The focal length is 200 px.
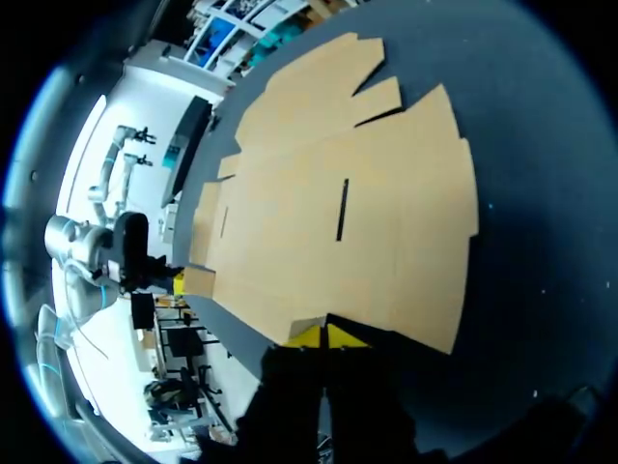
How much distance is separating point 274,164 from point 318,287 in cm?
13.7

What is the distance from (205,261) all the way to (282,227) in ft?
0.626

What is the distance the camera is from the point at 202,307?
0.288 m

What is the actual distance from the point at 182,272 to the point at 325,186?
0.229 meters

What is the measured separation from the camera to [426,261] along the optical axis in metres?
0.095

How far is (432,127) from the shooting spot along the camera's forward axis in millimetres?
96

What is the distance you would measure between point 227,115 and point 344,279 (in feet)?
1.767

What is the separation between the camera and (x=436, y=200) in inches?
3.69

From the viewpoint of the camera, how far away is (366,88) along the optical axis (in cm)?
13.5

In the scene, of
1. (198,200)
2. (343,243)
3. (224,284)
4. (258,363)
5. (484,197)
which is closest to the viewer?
(484,197)

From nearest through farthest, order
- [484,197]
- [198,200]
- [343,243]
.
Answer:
[484,197] → [343,243] → [198,200]

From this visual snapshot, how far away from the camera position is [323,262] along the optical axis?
0.449 feet

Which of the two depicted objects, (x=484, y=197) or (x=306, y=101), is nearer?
(x=484, y=197)

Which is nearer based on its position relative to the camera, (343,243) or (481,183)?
(481,183)

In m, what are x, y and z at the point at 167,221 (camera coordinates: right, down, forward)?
(-2.017, -0.342, 2.033)

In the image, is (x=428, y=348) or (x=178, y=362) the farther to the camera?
(x=178, y=362)

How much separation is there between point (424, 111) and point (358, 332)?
0.486ft

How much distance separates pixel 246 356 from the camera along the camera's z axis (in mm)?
187

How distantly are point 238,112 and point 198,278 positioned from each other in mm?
363

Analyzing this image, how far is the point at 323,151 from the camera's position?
0.501 feet

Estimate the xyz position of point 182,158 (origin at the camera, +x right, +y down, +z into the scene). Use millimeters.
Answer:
(-928, -593, 991)

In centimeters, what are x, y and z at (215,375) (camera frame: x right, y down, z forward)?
(-137.0, 162.0, 193.4)

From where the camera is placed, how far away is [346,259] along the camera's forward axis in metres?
0.126
